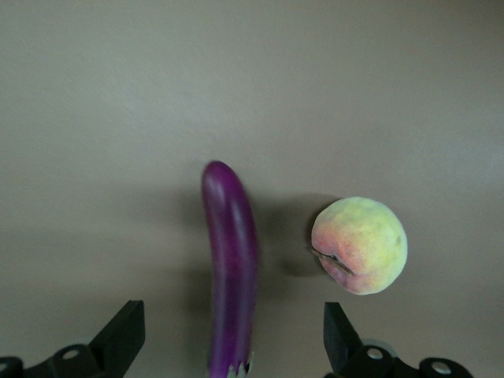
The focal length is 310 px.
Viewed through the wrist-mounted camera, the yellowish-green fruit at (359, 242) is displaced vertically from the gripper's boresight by 1.8 centimetres up.
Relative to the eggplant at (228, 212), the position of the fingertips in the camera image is lower.
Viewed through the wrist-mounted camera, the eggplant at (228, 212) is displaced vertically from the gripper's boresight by 3.8 centimetres up.
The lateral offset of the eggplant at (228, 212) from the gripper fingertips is 1.1 centimetres to the left.
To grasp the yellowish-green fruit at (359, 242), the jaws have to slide right.
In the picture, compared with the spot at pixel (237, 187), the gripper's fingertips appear lower.
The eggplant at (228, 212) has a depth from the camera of 25.2 centimetres.
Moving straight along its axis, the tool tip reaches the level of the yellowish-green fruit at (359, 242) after 7.1 centimetres.
